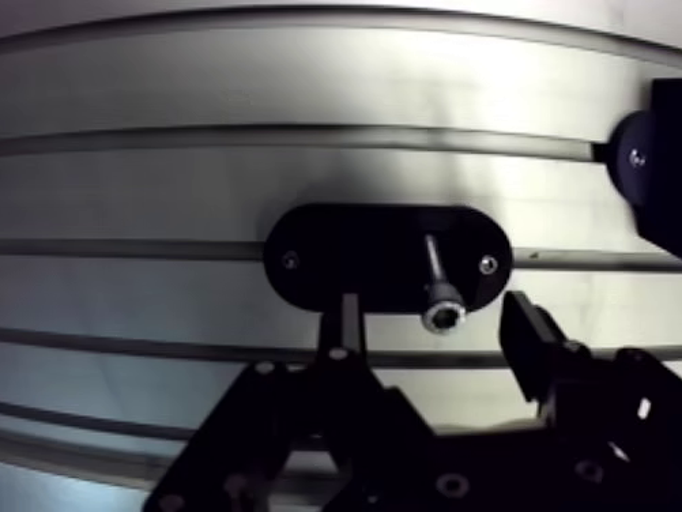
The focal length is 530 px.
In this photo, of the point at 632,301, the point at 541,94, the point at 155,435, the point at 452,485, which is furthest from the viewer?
the point at 155,435

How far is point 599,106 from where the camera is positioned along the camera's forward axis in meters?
0.202

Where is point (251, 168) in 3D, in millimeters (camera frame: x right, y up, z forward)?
(-37, 37, 213)

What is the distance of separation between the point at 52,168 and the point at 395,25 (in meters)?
0.166

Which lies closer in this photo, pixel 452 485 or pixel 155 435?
pixel 452 485

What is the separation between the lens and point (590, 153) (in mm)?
215

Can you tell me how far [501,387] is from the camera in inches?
9.48

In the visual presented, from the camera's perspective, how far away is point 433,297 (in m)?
0.173

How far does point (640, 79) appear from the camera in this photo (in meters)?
0.198

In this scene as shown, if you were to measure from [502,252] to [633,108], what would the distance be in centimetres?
9.2

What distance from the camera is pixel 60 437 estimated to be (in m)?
0.257

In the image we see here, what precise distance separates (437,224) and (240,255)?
0.284ft

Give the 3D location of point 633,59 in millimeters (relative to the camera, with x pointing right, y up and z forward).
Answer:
(131, 88, 195)

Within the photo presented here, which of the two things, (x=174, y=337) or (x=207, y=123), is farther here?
(x=174, y=337)

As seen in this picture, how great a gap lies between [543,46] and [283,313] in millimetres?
163

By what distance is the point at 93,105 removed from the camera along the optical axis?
8.08 inches

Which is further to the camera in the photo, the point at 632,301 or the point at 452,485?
the point at 632,301

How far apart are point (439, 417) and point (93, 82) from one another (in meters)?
0.226

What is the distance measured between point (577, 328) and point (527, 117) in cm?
10.3

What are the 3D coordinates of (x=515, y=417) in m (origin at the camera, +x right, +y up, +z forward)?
(0.088, -0.082, 0.246)

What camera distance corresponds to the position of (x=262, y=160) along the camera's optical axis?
0.696ft

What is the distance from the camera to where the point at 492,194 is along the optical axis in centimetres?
21.5

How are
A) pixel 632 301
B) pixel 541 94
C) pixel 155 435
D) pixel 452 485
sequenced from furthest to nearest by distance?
1. pixel 155 435
2. pixel 632 301
3. pixel 541 94
4. pixel 452 485
